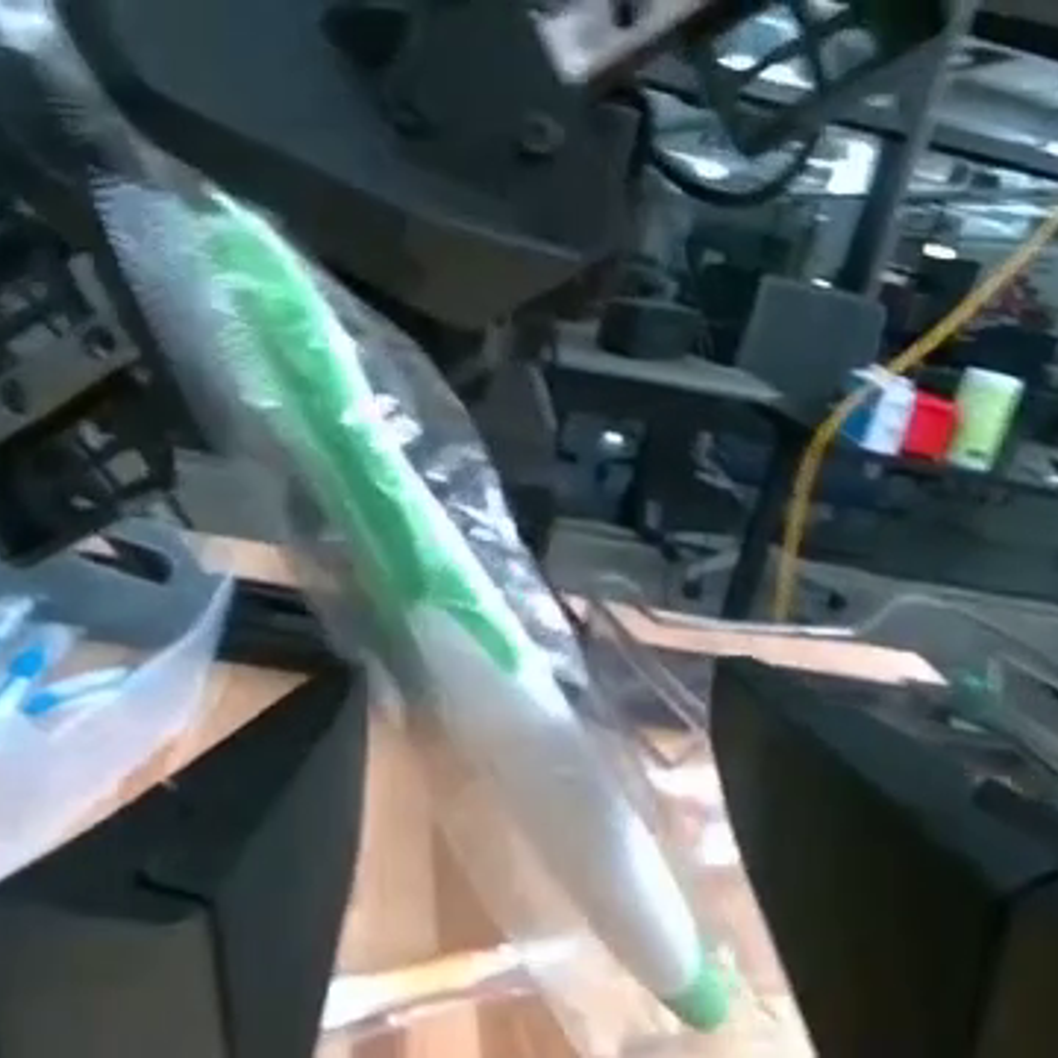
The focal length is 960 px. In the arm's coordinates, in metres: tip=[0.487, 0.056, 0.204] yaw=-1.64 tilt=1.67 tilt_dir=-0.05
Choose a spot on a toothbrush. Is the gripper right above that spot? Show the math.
Toothbrush: at (501, 709)
Spot straight below the gripper: (519, 866)
Gap right in the picture ≈ -0.008 m
Gap up in the picture ≈ -0.011 m, ignoring height (the point only appears above the landing spot because of the viewpoint)
Picture right, in the arm's axes = (cos(yaw), sin(yaw)) = (cos(-1.64), sin(-1.64)) = (-0.069, -0.998)
Picture up, in the arm's axes = (-sin(yaw), cos(yaw)) = (0.998, -0.069)
Move = gap right * picture right + gap up * picture up = -0.008 * (-0.069, -0.998) + (-0.011) * (0.998, -0.069) = (-0.010, 0.009) m
New position = tip + move = (0.487, 0.056) + (-0.010, 0.009) = (0.477, 0.065) m
Distance to move = sqrt((-0.010)^2 + 0.009^2) = 0.013 m
Lined up (within 0.02 m)? 0.013 < 0.02, so yes
